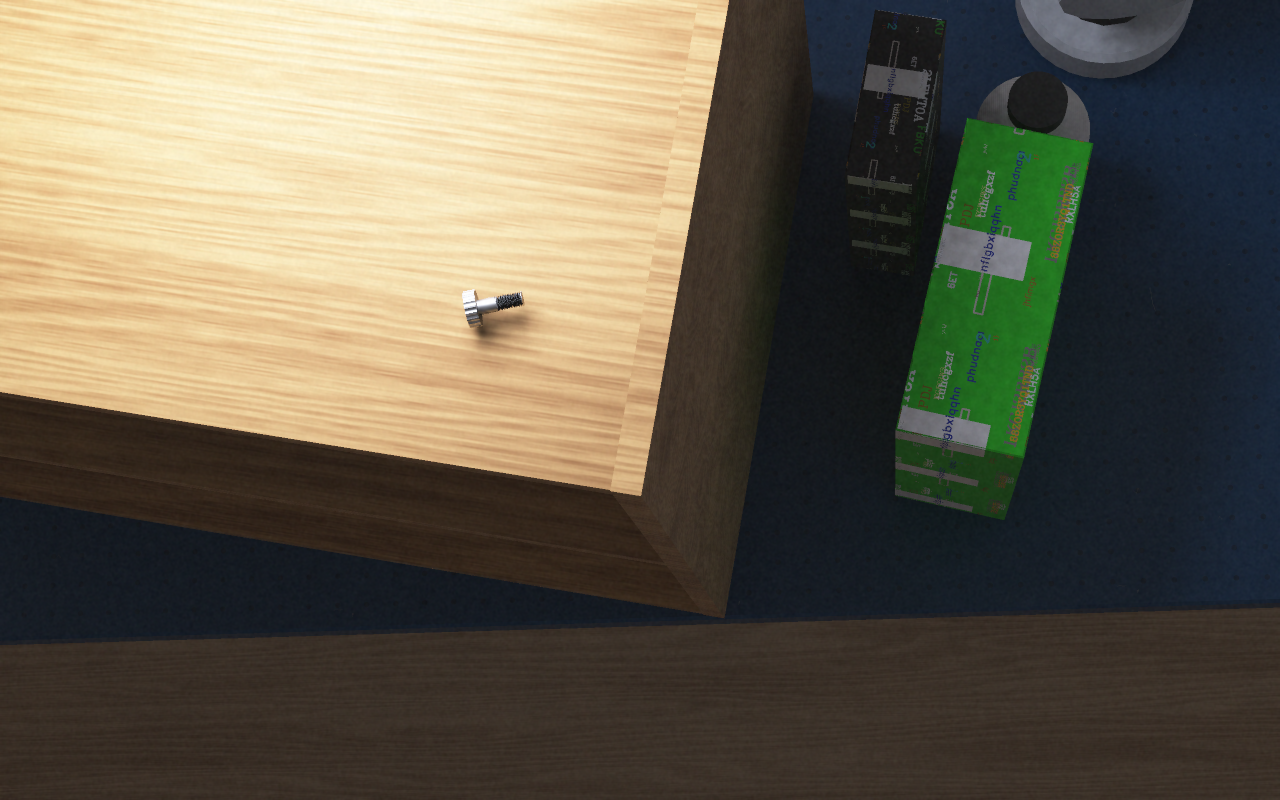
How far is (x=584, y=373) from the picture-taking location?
3.032 feet

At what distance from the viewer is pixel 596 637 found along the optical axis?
6.832ft

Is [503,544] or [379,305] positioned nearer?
[379,305]

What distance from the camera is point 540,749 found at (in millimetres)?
2069

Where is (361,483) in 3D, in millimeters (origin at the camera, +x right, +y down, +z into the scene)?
(-133, 40, 1155)

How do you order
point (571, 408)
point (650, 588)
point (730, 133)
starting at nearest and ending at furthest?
point (571, 408), point (730, 133), point (650, 588)

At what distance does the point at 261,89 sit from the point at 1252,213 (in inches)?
25.53

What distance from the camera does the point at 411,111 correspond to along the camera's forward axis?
951 mm

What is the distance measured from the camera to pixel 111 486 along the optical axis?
55.15 inches

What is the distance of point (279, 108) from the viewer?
0.957 m

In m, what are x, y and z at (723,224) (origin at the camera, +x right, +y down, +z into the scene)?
(0.036, -0.076, 1.048)

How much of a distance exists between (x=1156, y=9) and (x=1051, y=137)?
0.178 m

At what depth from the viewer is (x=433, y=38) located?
956 millimetres

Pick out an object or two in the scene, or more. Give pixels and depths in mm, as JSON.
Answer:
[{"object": "box", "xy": [988, 317], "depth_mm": 1164}]

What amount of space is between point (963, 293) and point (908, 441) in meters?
0.077

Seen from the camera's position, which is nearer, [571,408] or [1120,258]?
[571,408]

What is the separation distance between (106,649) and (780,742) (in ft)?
1.958

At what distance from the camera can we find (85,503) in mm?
1400
